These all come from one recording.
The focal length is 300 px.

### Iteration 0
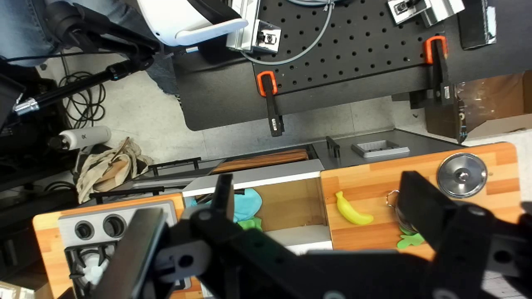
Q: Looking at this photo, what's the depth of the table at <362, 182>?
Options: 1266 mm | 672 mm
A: 672 mm
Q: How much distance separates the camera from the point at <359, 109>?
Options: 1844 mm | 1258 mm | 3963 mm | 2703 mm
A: 1258 mm
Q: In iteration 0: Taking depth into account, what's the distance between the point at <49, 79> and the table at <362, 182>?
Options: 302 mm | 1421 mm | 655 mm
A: 1421 mm

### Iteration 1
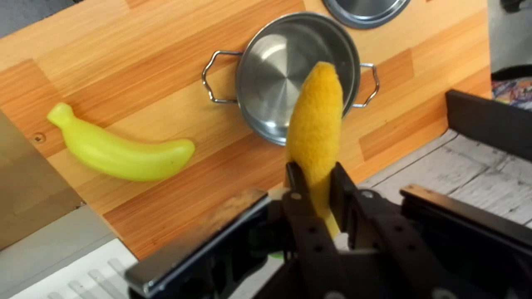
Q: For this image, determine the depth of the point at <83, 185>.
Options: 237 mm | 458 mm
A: 237 mm
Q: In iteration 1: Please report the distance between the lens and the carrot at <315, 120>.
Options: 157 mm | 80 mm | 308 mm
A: 157 mm
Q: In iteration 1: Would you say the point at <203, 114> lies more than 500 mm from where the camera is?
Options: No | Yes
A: No
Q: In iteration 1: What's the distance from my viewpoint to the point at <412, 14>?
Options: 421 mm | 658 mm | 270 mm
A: 270 mm
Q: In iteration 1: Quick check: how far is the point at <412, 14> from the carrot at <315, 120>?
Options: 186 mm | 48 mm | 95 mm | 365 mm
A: 186 mm
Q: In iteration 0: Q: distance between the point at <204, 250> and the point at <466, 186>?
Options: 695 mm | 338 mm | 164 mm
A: 695 mm
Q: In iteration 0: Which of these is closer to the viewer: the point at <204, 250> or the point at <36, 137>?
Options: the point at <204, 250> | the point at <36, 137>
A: the point at <204, 250>
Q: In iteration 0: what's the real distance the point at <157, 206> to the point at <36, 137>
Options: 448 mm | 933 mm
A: 933 mm
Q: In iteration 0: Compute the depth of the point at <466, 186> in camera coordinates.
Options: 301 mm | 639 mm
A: 639 mm
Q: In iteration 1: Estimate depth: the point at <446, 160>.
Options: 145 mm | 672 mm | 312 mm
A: 312 mm
